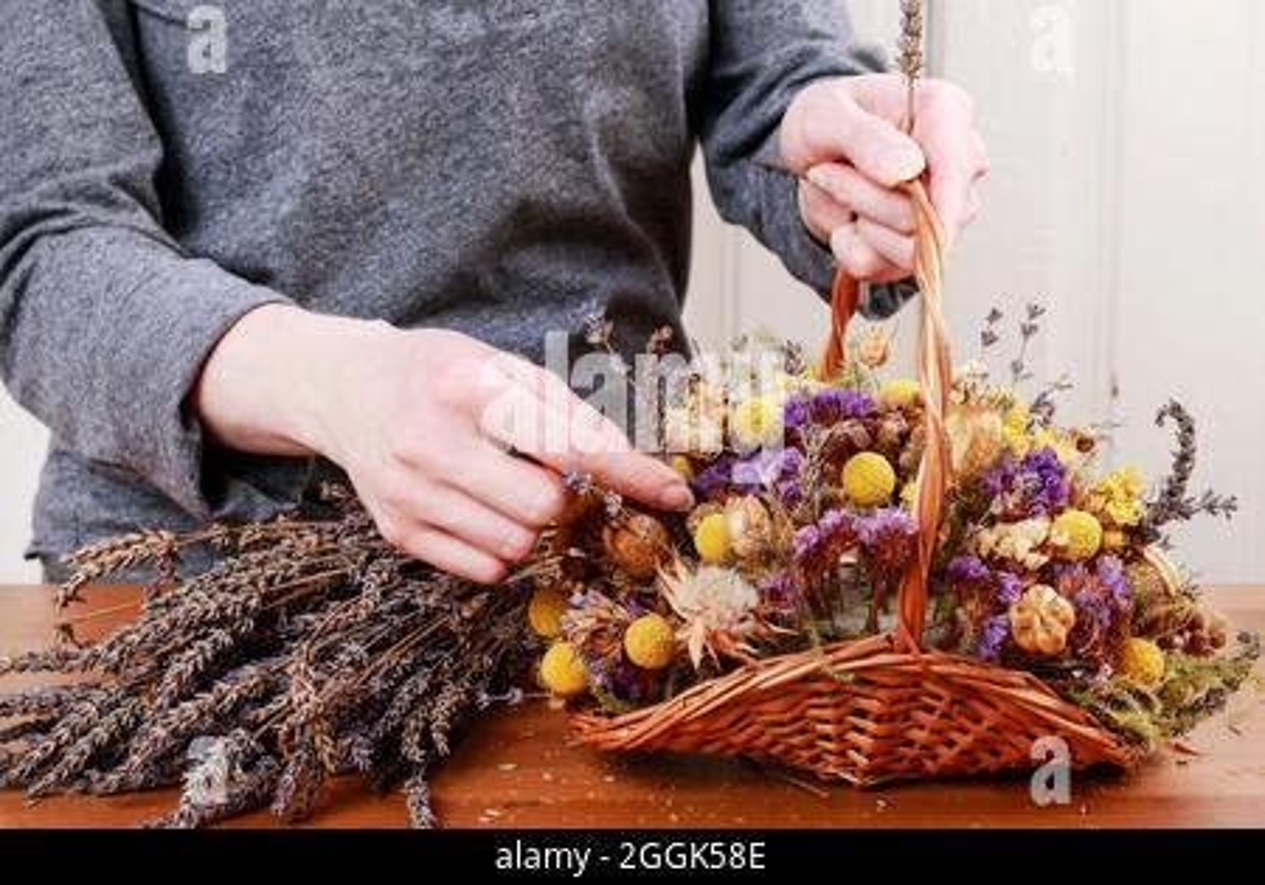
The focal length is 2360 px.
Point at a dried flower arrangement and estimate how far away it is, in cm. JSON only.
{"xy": [858, 532], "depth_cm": 96.4}
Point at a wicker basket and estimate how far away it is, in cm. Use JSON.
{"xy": [875, 672], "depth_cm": 95.7}
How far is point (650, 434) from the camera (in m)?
1.081
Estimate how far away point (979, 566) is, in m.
0.976
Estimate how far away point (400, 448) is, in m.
1.017
